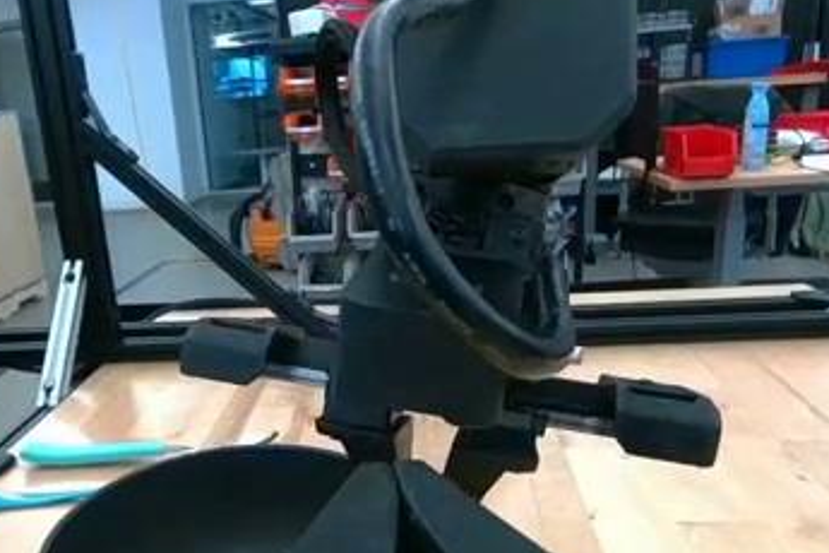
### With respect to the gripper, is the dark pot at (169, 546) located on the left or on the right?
My answer: left.

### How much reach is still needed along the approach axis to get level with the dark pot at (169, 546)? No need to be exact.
About 20 centimeters along the axis.

